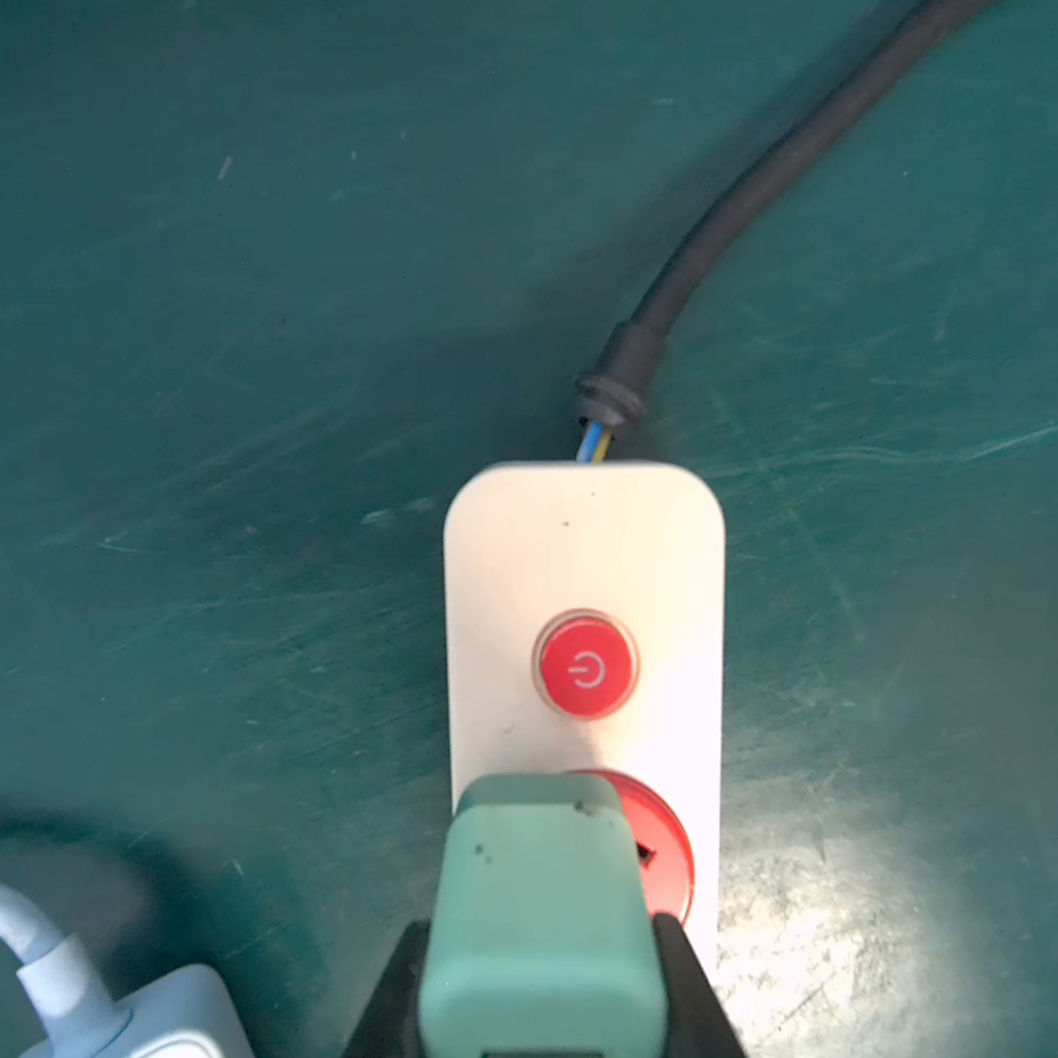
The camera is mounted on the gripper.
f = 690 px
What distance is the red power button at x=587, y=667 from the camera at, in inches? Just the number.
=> 4.3
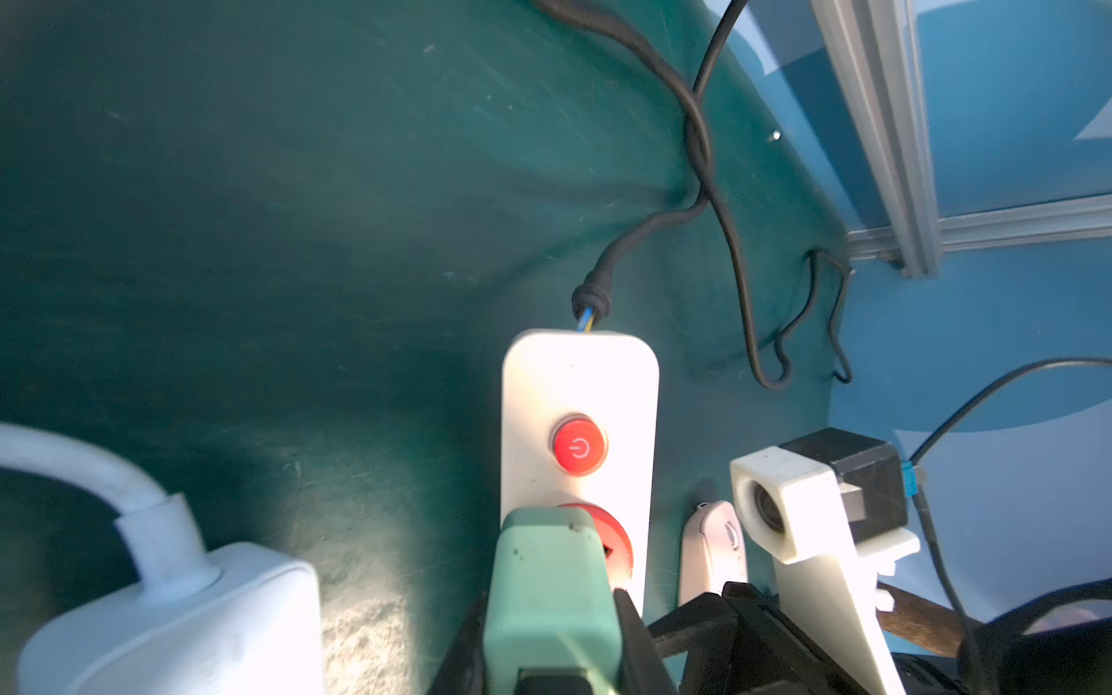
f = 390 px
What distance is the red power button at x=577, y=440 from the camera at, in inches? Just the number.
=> 4.2
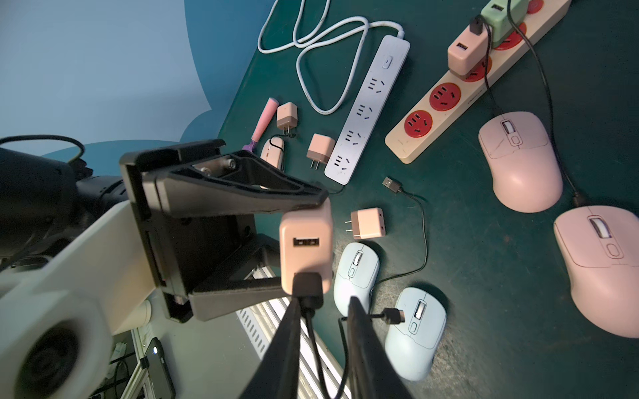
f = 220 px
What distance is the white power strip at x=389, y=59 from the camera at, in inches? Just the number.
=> 13.7
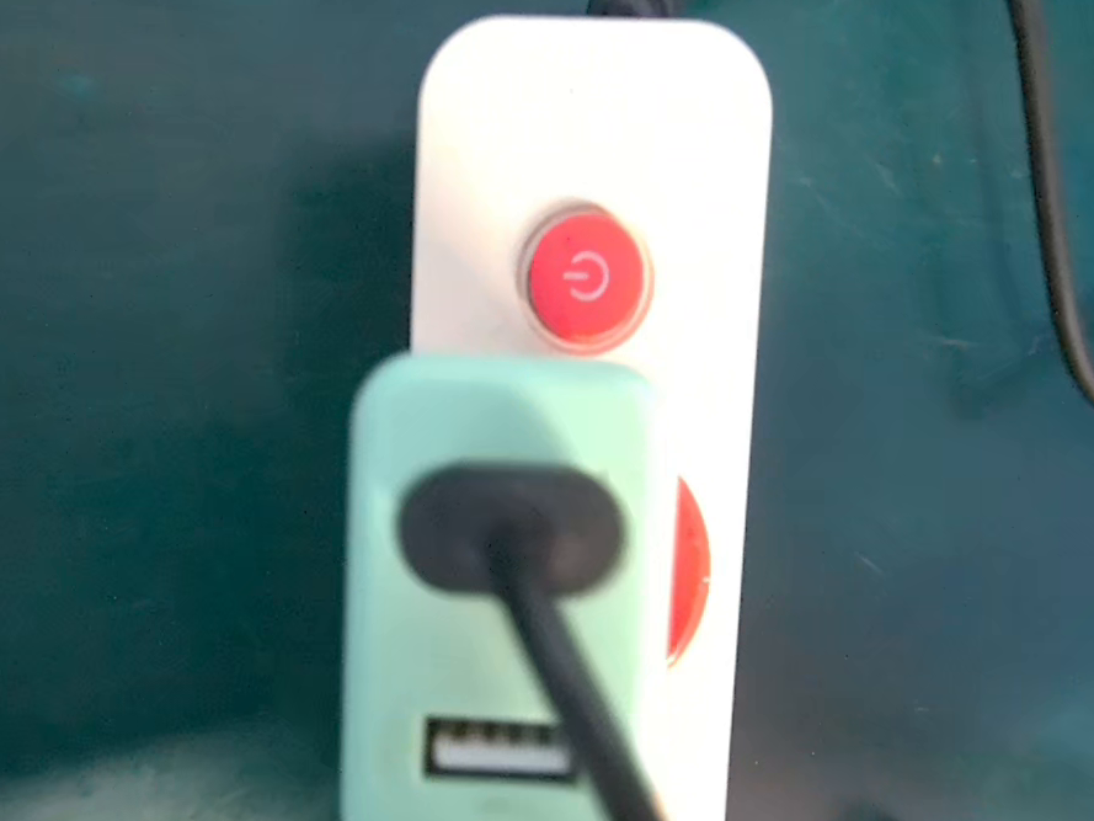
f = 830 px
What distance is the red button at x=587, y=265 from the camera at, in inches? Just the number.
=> 3.9
